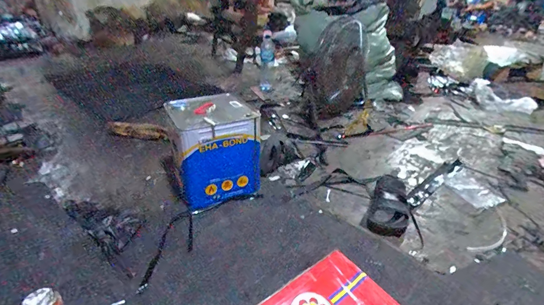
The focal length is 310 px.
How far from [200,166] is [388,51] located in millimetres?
1342

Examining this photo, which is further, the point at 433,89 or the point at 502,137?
the point at 433,89

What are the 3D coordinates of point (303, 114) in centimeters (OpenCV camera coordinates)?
(14.7, -18.0, 145.9)

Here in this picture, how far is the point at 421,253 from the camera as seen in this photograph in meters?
0.82

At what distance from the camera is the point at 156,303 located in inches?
26.75

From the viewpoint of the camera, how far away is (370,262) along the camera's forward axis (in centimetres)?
74.5

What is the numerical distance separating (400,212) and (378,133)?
0.52m

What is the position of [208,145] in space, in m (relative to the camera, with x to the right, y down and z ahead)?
(-0.172, -0.018, 0.851)

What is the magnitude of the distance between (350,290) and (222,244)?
1.463 feet

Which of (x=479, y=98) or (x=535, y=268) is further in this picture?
(x=479, y=98)

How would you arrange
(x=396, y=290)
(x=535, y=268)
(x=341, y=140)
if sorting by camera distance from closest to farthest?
(x=396, y=290) < (x=535, y=268) < (x=341, y=140)

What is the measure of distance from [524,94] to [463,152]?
833 mm

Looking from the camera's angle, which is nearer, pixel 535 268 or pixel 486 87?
pixel 535 268

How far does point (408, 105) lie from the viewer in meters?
1.66

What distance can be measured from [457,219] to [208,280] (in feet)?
2.43

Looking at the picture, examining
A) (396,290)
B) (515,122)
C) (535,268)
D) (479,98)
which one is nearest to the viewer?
(396,290)

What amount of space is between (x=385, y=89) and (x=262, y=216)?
1184 mm

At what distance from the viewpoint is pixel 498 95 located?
5.751 ft

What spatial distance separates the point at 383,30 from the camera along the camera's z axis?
5.501 ft

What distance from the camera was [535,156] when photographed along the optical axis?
123.7cm

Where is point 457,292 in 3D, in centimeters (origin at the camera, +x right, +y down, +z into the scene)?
(42.3, 32.1, 71.0)

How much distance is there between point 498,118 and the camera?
155.3cm

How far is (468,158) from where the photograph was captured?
122.4 centimetres
